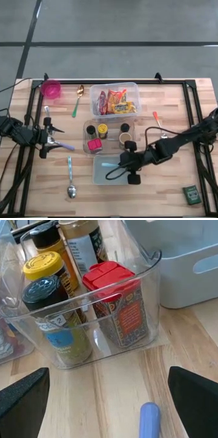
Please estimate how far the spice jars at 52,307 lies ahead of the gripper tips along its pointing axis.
approximately 3.5 inches
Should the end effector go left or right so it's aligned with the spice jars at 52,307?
left
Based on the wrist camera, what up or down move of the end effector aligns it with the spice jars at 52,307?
up 0.7 inches
